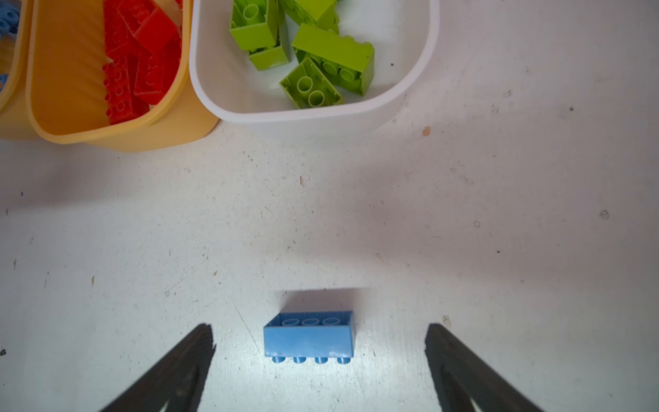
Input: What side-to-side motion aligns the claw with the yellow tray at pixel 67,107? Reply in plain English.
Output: 233 mm left or so.
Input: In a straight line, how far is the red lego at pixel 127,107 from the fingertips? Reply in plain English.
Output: Roughly 269 mm.
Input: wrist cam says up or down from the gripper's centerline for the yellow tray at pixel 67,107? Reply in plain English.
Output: Camera frame says up.
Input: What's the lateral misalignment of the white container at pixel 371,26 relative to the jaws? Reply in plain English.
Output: 52 mm right, more or less.
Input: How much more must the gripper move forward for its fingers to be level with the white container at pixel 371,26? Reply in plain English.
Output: Something like 187 mm.
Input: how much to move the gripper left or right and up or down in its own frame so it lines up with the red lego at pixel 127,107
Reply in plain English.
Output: Move the gripper 184 mm left and 64 mm up.
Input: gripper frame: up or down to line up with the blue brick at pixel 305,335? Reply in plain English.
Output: You'd move down.
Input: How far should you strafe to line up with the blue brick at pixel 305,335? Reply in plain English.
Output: My estimate is 6 mm left.
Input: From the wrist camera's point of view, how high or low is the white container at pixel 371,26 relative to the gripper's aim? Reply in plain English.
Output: You need 127 mm up.
